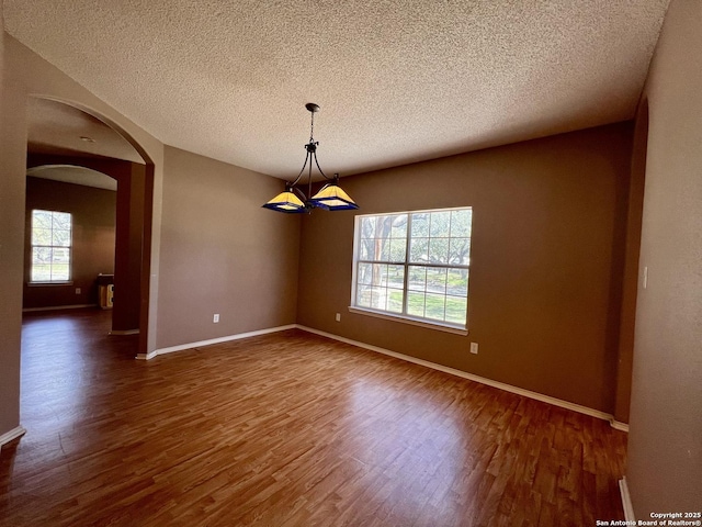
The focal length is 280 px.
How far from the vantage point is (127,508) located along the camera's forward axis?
1.46 metres

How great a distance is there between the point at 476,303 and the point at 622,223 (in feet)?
4.90

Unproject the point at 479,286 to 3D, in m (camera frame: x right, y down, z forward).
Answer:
(1.51, 0.26, 3.32)

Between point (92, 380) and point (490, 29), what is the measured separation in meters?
4.46

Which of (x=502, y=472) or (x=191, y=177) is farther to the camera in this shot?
(x=191, y=177)

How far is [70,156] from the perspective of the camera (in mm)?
4691

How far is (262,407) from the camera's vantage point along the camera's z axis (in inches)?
100.0

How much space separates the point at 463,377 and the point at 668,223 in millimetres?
2687

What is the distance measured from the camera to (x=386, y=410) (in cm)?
259

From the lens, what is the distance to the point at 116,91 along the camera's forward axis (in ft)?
8.04

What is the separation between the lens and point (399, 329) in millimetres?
4012

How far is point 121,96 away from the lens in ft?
8.27

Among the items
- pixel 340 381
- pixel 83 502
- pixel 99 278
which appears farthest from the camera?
pixel 99 278

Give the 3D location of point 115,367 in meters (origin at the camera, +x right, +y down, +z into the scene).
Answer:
(-2.72, 1.20, 3.26)

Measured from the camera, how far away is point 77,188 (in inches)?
256

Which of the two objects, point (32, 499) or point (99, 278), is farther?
point (99, 278)

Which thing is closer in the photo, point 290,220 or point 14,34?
point 14,34

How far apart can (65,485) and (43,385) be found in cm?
181

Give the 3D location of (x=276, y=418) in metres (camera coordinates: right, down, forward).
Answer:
(-0.62, 1.30, 2.37)

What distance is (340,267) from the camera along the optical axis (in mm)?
4785

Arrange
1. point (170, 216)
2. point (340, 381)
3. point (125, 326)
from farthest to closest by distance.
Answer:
point (125, 326), point (170, 216), point (340, 381)

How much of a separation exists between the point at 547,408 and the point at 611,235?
1.72 meters

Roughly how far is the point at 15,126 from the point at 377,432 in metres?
3.33
